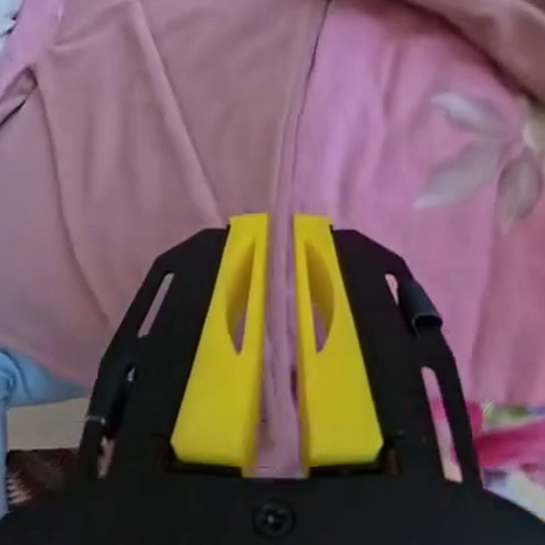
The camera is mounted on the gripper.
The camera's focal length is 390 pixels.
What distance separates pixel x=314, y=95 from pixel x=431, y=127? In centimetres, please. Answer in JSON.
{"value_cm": 8.2}
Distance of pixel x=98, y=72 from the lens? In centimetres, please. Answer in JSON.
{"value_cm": 34.8}
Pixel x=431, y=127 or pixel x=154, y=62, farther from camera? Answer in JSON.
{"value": "pixel x=154, y=62"}
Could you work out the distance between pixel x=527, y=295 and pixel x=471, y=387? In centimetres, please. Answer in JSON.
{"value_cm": 5.9}
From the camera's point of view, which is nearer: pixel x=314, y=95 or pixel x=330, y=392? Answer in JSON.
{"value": "pixel x=330, y=392"}
